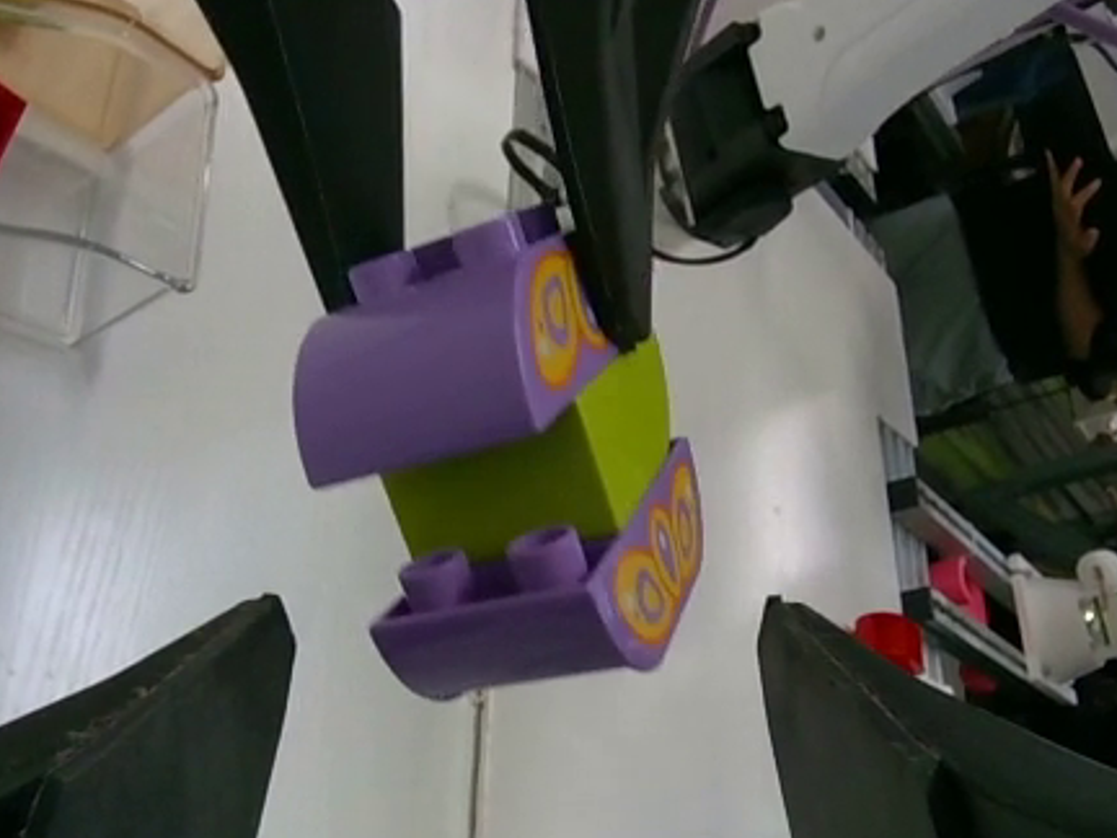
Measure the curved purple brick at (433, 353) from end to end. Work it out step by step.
Real span ≈ 3.9 cm
Endpoints: (295, 401), (582, 303)
Apparent span = sqrt((582 - 295)^2 + (401 - 303)^2) = 303 px
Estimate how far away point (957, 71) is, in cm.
42.9
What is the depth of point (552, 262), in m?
0.130
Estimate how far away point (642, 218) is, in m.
0.143
